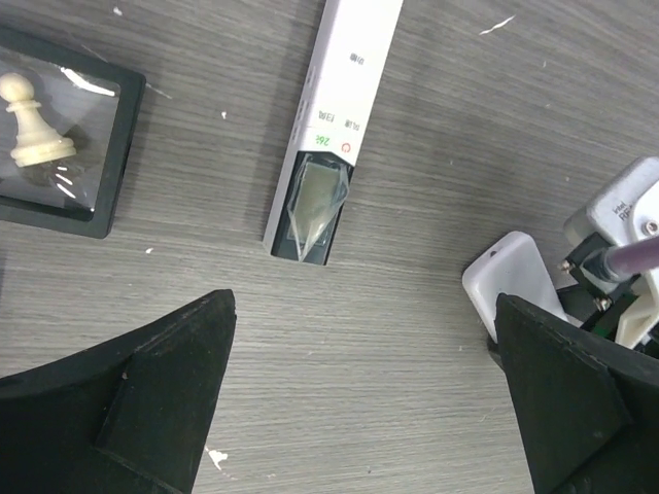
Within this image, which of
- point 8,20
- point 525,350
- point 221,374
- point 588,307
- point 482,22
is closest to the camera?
point 525,350

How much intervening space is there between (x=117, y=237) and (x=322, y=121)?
0.352 feet

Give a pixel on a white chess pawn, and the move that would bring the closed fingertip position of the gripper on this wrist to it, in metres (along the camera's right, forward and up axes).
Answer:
[30,125], offset (-0.122, 0.027, 0.064)

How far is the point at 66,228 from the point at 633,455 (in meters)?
0.199

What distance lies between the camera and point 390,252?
0.261 meters

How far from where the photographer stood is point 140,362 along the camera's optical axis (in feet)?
0.308

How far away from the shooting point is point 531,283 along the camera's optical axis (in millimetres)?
279

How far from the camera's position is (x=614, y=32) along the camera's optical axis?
10.59 inches

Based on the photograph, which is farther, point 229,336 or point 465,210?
point 465,210

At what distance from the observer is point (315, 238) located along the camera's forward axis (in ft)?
0.704

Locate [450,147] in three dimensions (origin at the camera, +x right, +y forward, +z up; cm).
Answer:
(7.1, 25.4, 5.8)

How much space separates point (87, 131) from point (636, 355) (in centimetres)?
19.6

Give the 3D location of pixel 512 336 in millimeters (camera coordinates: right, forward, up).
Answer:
(54, 126, -26)

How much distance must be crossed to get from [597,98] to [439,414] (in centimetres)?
24.2

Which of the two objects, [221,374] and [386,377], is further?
[386,377]

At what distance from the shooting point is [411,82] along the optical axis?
23.6 centimetres

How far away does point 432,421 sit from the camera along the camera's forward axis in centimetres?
31.0

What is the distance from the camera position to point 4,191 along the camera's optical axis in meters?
0.183

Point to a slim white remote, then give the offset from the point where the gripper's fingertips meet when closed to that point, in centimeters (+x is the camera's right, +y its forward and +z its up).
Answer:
(333, 133), offset (-0.9, 5.5, 7.0)
